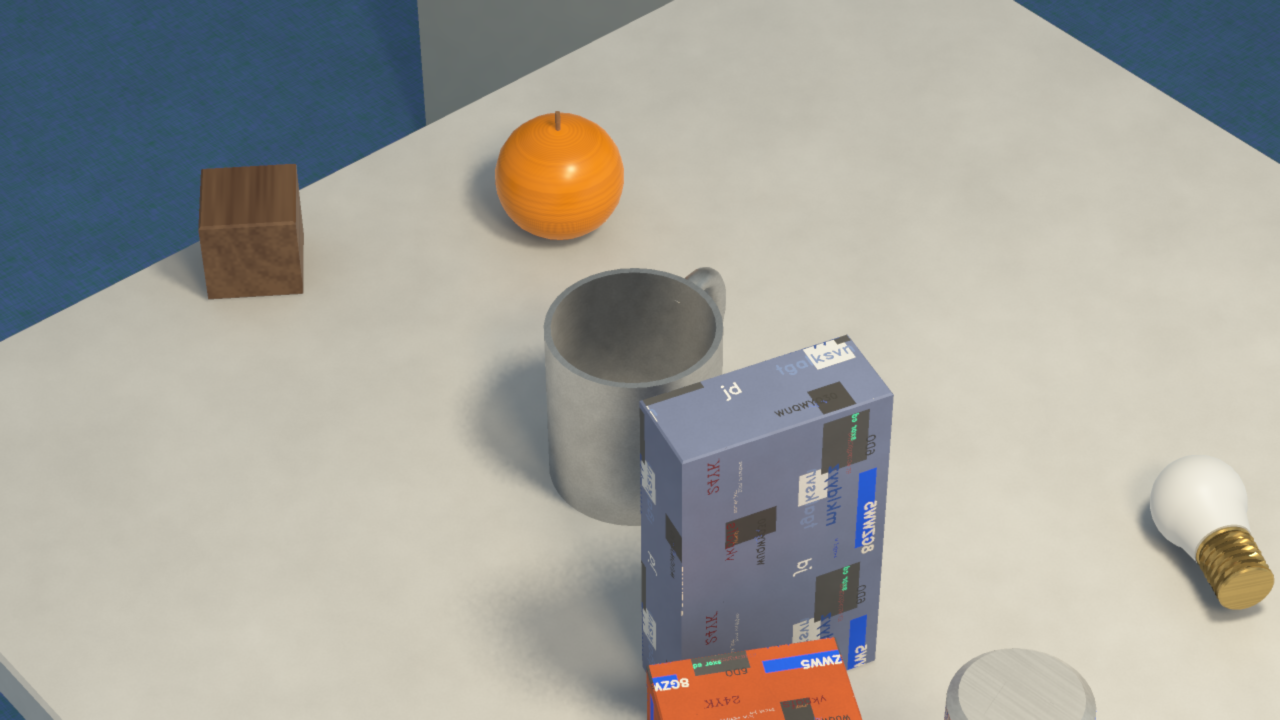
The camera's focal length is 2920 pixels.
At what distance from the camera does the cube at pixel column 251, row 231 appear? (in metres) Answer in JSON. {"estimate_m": 1.37}
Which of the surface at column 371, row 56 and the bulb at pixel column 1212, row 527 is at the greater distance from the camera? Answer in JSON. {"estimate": "surface at column 371, row 56"}
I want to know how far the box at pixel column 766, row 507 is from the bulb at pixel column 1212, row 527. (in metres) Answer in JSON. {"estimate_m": 0.22}
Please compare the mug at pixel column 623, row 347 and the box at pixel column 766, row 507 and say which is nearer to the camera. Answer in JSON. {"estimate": "box"}
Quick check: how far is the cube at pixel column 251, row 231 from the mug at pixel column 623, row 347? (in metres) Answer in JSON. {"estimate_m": 0.19}
